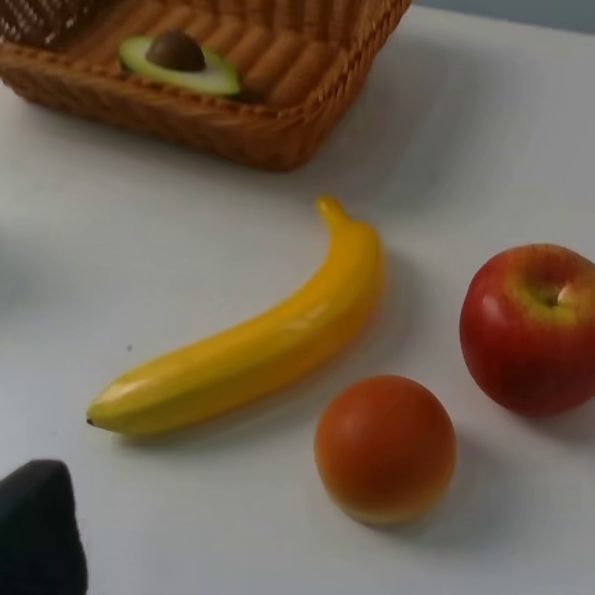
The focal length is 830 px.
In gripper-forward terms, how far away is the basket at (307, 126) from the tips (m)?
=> Approximately 0.394 m
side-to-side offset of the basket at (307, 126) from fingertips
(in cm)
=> Left 4.3 cm
